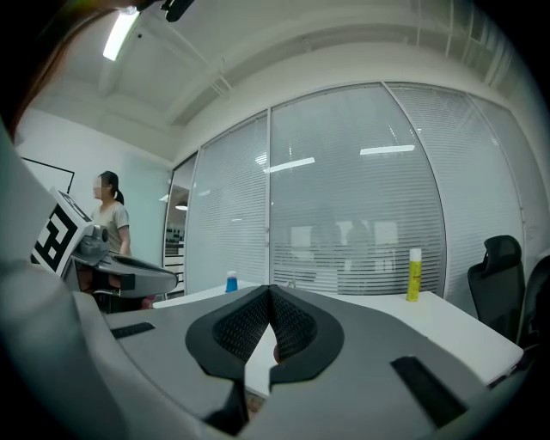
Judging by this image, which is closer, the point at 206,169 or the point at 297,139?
the point at 297,139

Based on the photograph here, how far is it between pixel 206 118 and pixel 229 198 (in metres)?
1.72

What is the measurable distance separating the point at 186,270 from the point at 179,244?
0.90 metres

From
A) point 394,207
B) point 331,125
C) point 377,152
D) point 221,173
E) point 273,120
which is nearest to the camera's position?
point 394,207

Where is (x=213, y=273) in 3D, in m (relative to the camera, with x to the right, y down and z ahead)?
(-0.542, 0.481, 1.061)

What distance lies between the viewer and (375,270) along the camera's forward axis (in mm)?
552

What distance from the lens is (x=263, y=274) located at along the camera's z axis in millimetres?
834

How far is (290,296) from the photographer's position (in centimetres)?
8.4

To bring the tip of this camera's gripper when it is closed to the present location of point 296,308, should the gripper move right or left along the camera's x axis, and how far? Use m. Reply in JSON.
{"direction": "right", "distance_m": 0.021}

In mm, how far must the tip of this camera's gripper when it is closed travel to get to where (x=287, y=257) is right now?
707

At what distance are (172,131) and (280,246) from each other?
3079 millimetres

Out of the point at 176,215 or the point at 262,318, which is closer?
the point at 262,318

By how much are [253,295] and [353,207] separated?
73.3 centimetres

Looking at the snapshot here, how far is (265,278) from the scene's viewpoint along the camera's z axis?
81.7 cm

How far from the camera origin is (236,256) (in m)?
0.96

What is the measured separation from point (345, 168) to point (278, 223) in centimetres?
54.3

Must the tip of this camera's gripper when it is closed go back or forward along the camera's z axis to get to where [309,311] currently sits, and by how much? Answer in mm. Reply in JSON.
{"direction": "back", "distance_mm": 44}

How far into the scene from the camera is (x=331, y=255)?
0.67 meters

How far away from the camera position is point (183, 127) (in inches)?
83.82

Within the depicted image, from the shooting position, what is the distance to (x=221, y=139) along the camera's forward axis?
1344mm

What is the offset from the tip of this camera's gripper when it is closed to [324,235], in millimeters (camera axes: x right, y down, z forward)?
(292, 36, 598)

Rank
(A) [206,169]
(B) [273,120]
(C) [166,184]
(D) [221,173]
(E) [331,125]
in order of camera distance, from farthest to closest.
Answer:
1. (C) [166,184]
2. (A) [206,169]
3. (D) [221,173]
4. (B) [273,120]
5. (E) [331,125]

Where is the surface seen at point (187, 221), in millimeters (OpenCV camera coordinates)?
(-1016, 14, 1374)

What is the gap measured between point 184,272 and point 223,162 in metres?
1.31

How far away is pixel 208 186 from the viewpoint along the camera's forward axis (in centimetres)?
127.8

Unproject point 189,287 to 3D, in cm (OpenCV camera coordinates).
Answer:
(-95.5, 76.3, 122.7)
